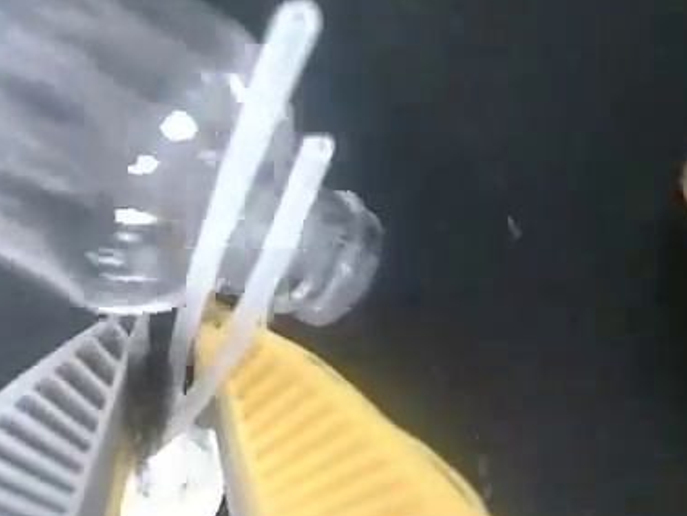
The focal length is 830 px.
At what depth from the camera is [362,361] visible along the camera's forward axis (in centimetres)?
15.4

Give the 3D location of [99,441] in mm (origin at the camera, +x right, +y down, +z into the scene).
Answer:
(-34, 26, 116)

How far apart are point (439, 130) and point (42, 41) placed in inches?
2.43

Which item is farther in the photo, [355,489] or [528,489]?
[528,489]

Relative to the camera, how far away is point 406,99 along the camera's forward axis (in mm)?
127

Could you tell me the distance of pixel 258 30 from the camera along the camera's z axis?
0.393 ft

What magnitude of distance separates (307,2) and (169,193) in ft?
0.126

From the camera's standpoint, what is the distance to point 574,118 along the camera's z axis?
0.426 feet

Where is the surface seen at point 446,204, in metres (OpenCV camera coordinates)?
(0.017, -0.009, 0.137)

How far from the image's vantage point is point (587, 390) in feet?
0.526

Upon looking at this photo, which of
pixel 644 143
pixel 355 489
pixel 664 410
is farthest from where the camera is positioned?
pixel 664 410

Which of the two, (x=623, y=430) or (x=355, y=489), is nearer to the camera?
(x=355, y=489)

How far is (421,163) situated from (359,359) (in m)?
0.040

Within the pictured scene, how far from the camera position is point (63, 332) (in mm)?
148

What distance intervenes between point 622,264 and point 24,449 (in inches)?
3.90

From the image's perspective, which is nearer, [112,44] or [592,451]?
[112,44]

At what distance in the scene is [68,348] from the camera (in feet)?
0.424

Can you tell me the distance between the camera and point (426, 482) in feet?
0.364

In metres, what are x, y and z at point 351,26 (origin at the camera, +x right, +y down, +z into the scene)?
(0.001, -0.034, 0.120)

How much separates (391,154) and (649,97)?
39 mm

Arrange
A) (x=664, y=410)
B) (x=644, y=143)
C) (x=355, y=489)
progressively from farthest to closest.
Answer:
(x=664, y=410) → (x=644, y=143) → (x=355, y=489)

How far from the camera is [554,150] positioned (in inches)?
5.23
